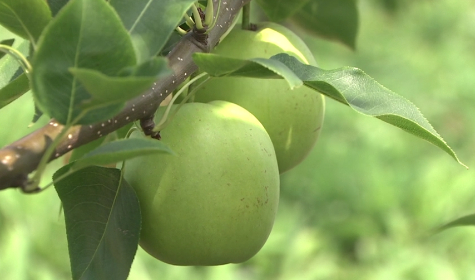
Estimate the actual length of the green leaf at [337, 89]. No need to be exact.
13 centimetres

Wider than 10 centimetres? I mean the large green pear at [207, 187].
No

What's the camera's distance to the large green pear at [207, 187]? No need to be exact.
42 centimetres

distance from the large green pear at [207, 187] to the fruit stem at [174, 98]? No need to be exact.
5 centimetres

